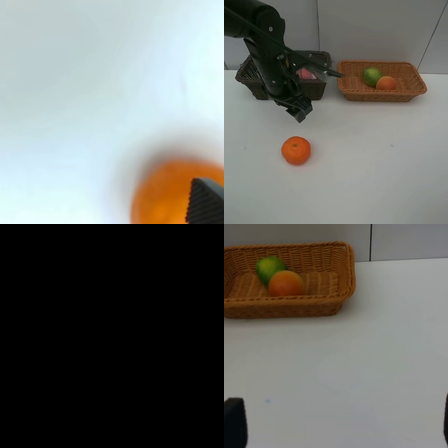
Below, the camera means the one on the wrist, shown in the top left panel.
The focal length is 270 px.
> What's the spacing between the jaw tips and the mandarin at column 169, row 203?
approx. 2.7 in
